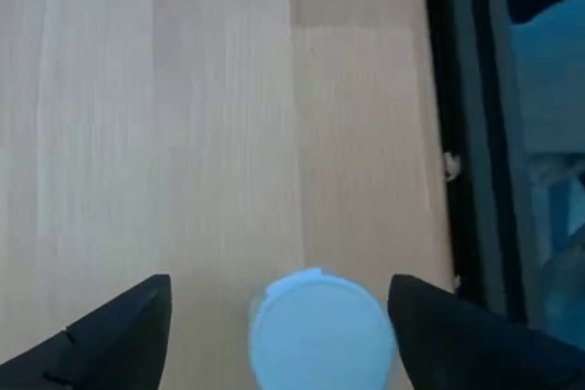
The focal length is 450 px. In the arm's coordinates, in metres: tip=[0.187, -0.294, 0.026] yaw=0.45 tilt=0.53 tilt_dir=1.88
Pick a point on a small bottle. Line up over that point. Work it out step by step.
Small bottle: pixel (324, 347)
Where the gripper would land: (279, 299)
Error right in the image ≈ 0.003 m
Error up in the image ≈ -0.008 m
Image right, in the arm's axes = (cos(yaw), sin(yaw)) = (cos(0.45), sin(0.45)) = (0.900, 0.435)
Image up, in the arm's axes = (-sin(yaw), cos(yaw)) = (-0.435, 0.900)
Move = error right · image right + error up · image up = 0.003 · (0.900, 0.435) + (-0.008) · (-0.435, 0.900) = (0.006, -0.006) m
New position = tip + move = (0.187, -0.294) + (0.006, -0.006) = (0.193, -0.300) m
Distance to move = √(0.006² + (-0.006)²) = 0.008 m
Lined up before the move (within 0.02 m)? 0.008 < 0.02, so yes
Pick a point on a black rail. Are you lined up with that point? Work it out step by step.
Black rail: pixel (478, 134)
Where the gripper would land: (279, 299)
Error right in the image ≈ 0.073 m
Error up in the image ≈ 0.055 m
Image right, in the arm's axes = (cos(yaw), sin(yaw)) = (cos(0.45), sin(0.45)) = (0.900, 0.435)
Image up, in the arm's axes = (-sin(yaw), cos(yaw)) = (-0.435, 0.900)
Move = error right · image right + error up · image up = 0.073 · (0.900, 0.435) + 0.055 · (-0.435, 0.900) = (0.042, 0.081) m
New position = tip + move = (0.187, -0.294) + (0.042, 0.081) = (0.229, -0.213) m
Distance to move = √(0.042² + 0.081²) = 0.091 m
Lined up (within 0.02 m)? 0.091 ≥ 0.02, so no
